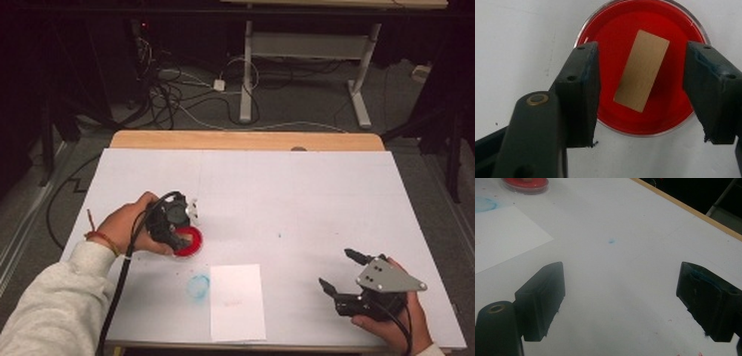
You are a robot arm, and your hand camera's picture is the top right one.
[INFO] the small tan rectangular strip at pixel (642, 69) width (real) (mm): 15
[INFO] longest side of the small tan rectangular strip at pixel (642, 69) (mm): 35
